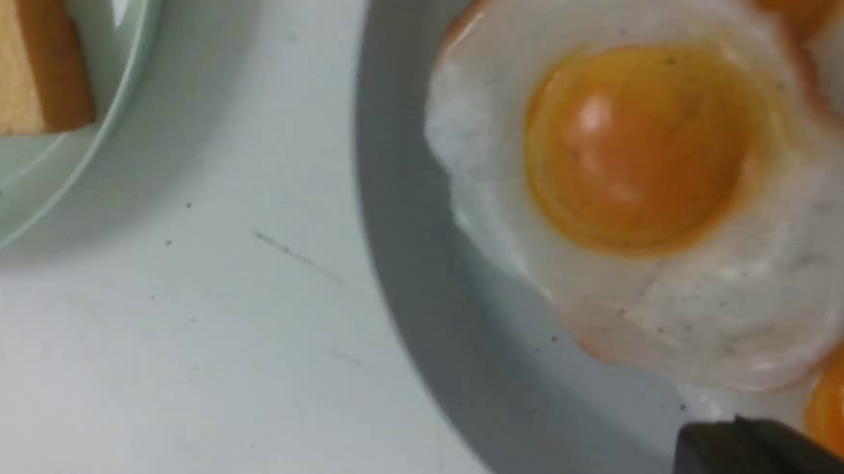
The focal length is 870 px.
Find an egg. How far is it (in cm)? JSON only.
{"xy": [649, 155], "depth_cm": 15.3}
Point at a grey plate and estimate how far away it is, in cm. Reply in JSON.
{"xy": [567, 419], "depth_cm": 18.7}
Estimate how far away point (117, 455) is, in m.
0.228
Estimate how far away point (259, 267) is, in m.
0.202
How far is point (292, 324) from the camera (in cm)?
20.4
